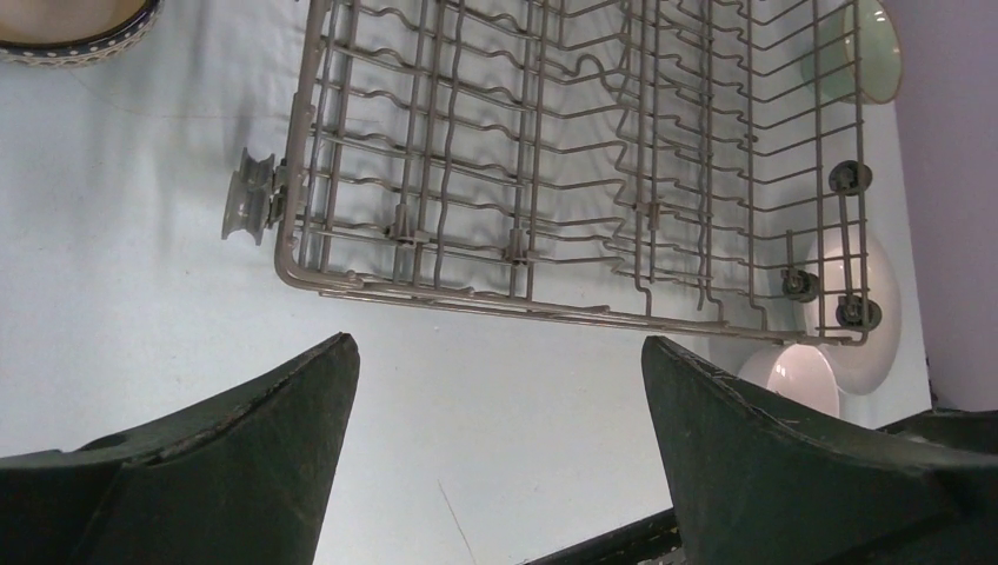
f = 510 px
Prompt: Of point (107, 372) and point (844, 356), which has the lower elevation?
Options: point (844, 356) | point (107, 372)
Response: point (107, 372)

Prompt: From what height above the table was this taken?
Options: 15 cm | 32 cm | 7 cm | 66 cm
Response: 32 cm

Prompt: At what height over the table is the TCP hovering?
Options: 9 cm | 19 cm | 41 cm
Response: 19 cm

